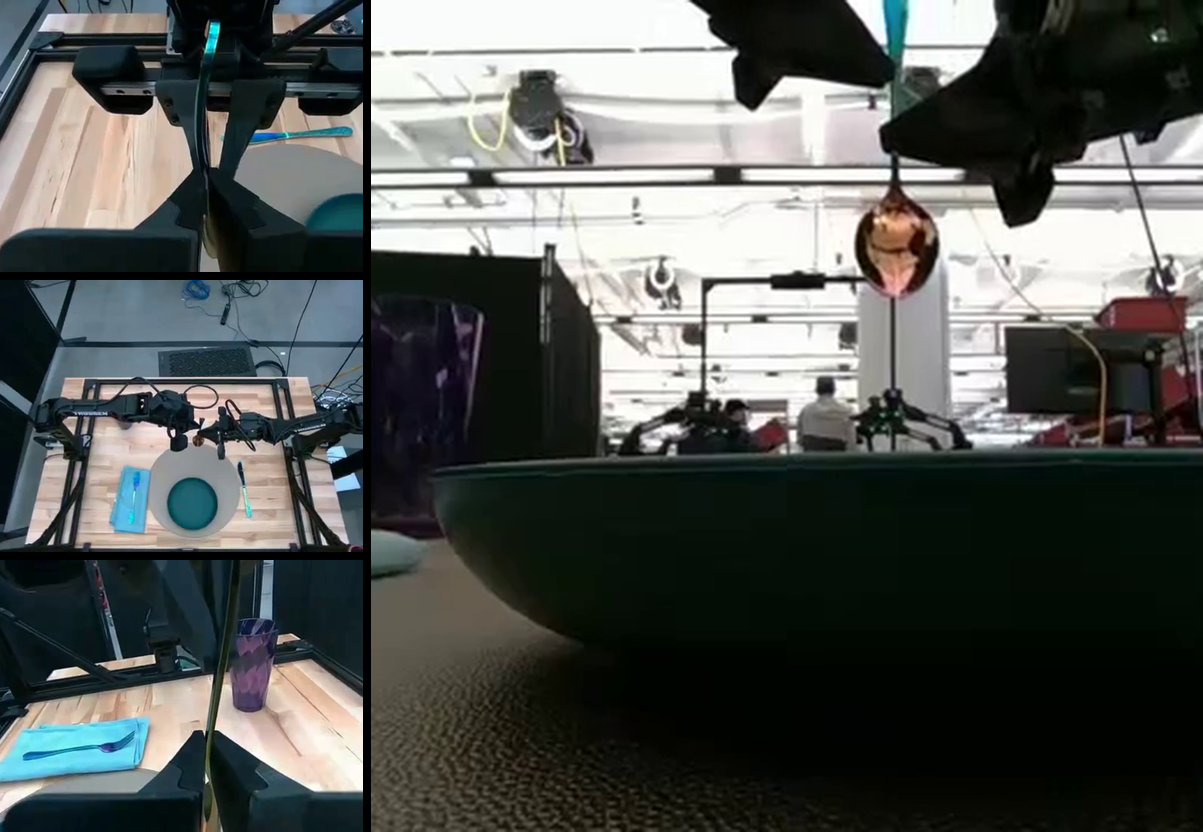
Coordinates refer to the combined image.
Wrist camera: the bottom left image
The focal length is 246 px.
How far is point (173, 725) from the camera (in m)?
0.472
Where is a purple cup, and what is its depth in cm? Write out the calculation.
Pixel: (252, 666)
Opposite edges: (243, 711), (258, 618)
Apparent size = √((258 − 243)² + (711 − 618)²) = 94 px
True size ≈ 17.5 cm
Depth = focal length × true size / apparent size = 246 × 17.5 / 94 = 45.8 cm
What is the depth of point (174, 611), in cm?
9.2
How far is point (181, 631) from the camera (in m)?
0.097
